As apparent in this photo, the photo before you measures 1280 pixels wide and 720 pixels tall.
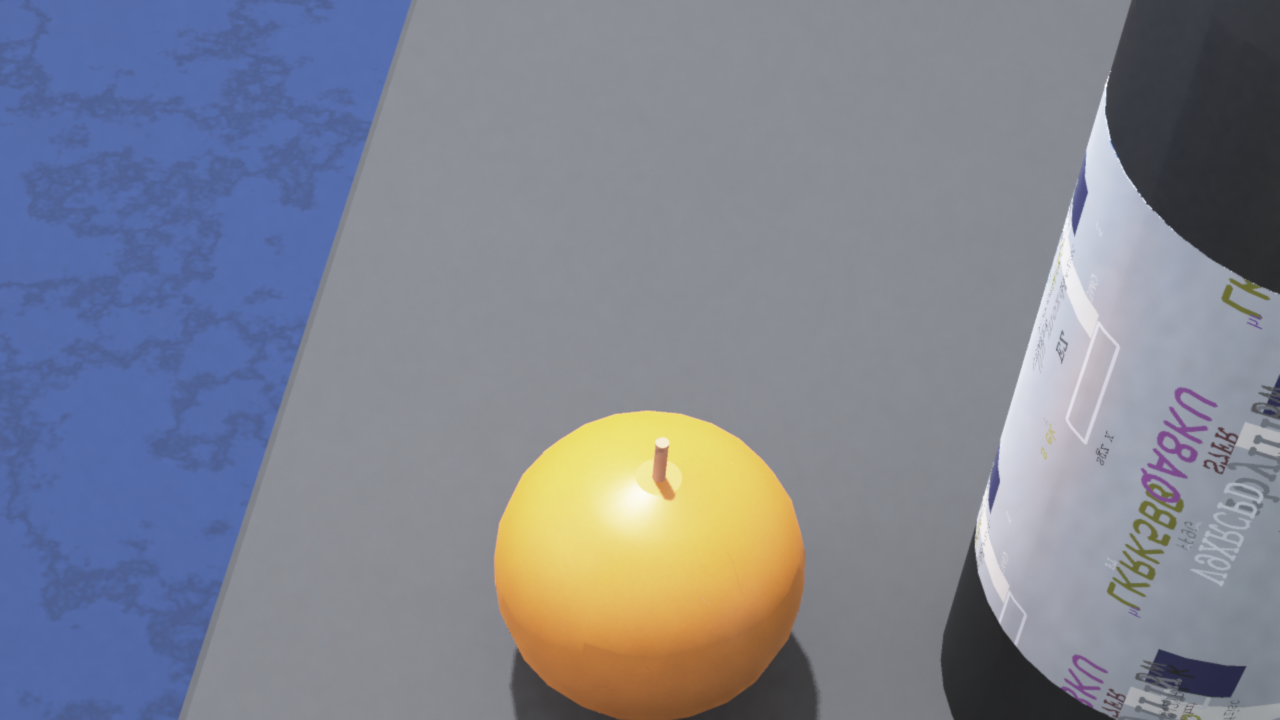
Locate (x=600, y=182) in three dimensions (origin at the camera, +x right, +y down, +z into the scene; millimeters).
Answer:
(-10, -44, 514)

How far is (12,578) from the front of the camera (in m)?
1.16

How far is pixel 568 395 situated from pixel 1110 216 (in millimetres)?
181

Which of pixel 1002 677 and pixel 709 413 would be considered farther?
pixel 709 413

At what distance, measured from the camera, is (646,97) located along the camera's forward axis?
53.6 centimetres

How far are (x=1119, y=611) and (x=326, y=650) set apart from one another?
6.32 inches

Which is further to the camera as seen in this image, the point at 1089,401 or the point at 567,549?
the point at 567,549

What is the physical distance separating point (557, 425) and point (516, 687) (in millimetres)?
69

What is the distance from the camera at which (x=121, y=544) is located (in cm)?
118.4

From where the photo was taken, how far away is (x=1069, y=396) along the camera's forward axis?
13.30 inches

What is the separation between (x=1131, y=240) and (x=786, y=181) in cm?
21.5

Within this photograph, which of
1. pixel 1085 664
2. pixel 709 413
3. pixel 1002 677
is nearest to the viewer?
pixel 1085 664

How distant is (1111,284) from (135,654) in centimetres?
90.7

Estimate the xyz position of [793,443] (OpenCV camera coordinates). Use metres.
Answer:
(0.034, 0.019, 0.462)

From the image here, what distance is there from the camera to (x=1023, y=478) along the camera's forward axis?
1.187 feet

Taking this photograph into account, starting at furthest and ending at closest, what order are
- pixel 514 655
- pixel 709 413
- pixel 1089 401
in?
1. pixel 709 413
2. pixel 514 655
3. pixel 1089 401

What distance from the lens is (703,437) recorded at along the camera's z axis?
0.39 m

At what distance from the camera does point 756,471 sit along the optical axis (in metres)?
0.39

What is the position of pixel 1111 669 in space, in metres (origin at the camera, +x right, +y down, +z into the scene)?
(0.083, 0.054, 0.364)

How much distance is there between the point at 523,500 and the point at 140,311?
0.96m

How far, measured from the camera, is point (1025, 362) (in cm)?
36.3

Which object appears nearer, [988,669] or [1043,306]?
[1043,306]

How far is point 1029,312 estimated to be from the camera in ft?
1.62
